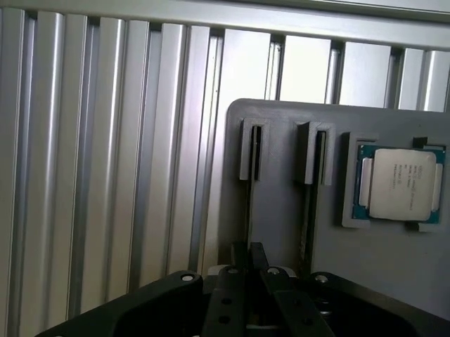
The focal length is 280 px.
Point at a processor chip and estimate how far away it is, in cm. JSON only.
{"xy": [399, 180], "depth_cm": 16.2}
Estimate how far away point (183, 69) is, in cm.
18.0
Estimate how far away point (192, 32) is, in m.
0.178
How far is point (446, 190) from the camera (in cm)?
16.6
